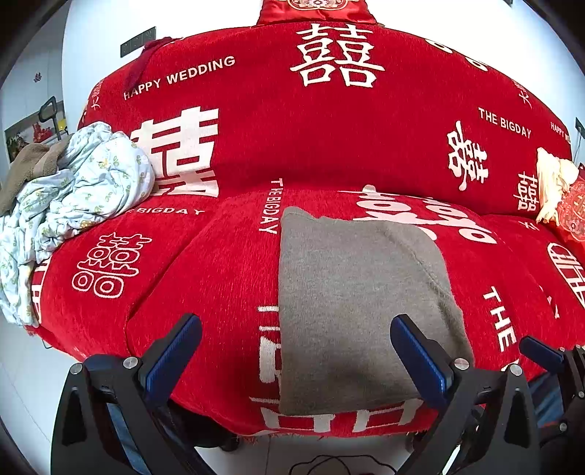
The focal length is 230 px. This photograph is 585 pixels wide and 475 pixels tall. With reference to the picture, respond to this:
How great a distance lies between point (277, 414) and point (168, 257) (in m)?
0.318

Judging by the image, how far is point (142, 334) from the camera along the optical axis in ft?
0.820

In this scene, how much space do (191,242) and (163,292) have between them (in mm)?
144

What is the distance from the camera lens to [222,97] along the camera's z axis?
52.0 cm

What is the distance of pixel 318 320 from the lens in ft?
0.668

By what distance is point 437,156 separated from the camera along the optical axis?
48.7cm

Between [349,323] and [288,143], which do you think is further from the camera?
[288,143]

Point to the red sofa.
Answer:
(329,121)

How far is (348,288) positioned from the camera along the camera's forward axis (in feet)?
0.742

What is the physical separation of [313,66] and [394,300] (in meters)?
0.595

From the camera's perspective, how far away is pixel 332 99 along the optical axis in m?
0.477

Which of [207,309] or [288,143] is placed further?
[288,143]

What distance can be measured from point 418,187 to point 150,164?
0.786 metres

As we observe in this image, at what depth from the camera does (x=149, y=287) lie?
12.22 inches

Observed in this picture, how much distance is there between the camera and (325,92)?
0.474 meters

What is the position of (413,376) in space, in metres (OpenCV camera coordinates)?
(0.051, 0.055, 0.076)

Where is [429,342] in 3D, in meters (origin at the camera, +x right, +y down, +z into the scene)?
(0.057, 0.039, 0.078)

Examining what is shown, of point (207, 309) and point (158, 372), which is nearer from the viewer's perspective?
point (158, 372)
